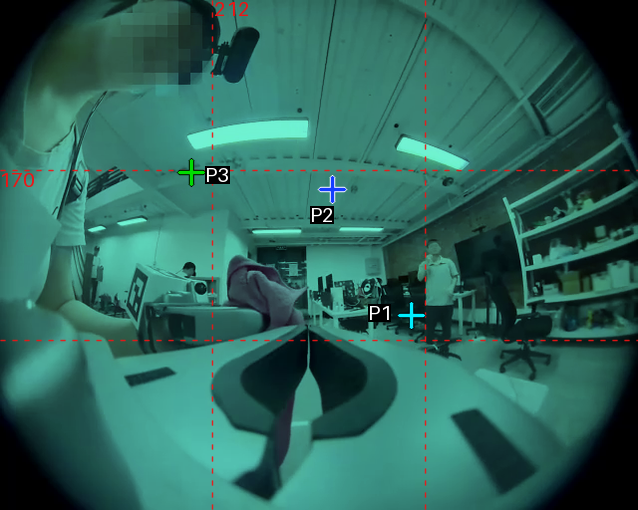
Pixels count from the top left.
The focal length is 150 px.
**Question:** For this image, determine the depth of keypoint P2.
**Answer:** 2.72 m

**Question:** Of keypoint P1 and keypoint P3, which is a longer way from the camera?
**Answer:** Keypoint P1

